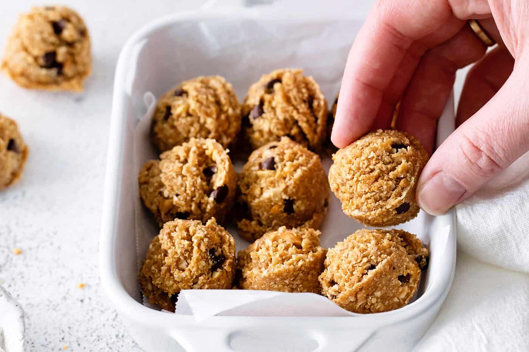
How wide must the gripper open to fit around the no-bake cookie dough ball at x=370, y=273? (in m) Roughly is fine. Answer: 0.04
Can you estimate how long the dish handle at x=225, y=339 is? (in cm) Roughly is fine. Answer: 7
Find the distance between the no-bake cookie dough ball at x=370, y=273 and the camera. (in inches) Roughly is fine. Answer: 14
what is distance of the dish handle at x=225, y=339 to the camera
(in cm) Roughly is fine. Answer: 35
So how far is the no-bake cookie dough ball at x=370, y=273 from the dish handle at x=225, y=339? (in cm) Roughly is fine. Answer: 6
